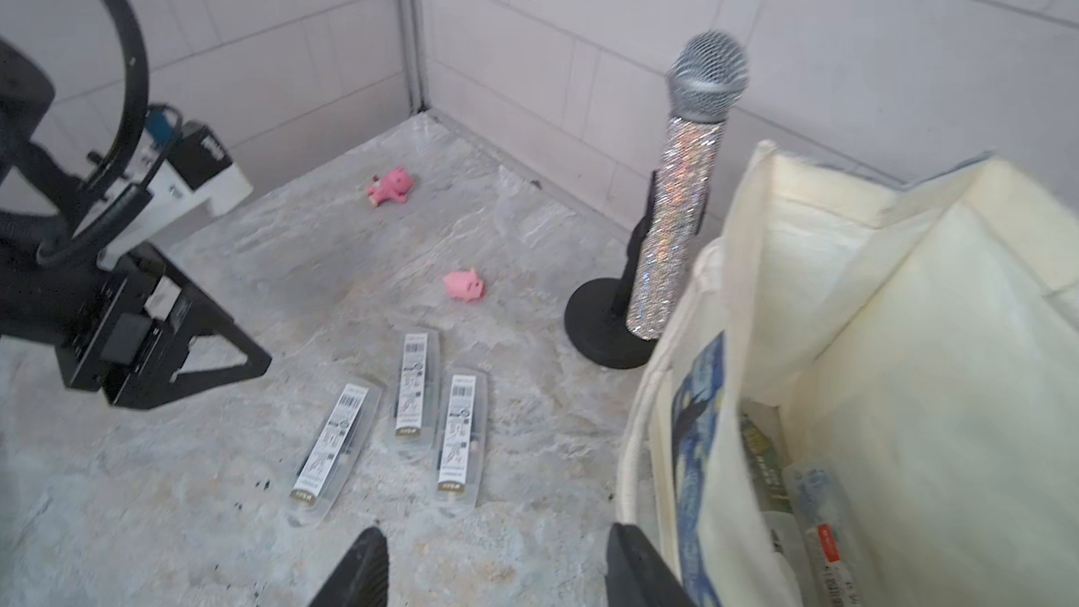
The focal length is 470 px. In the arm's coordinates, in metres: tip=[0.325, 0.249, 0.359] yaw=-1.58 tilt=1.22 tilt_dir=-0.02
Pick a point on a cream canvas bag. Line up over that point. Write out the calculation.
Cream canvas bag: at (899, 343)
Spot straight below the gripper: below the picture
Error right in the picture ~ 0.281 m
Error up in the picture ~ 0.166 m
Picture right, in the arm's axes = (cos(yaw), sin(yaw)) = (cos(-1.58), sin(-1.58)) = (-0.009, -1.000)
Picture up, in the arm's axes = (-sin(yaw), cos(yaw)) = (1.000, -0.009)
Move = error right * picture right + error up * picture up = 0.281 * (-0.009, -1.000) + 0.166 * (1.000, -0.009) = (0.163, -0.282) m
New position = tip + move = (0.325, 0.249) + (0.163, -0.282) = (0.488, -0.033) m
Distance to move = sqrt(0.163**2 + (-0.282)**2) = 0.326 m
Lined up before moving (within 0.02 m)? 0.326 >= 0.02, so no
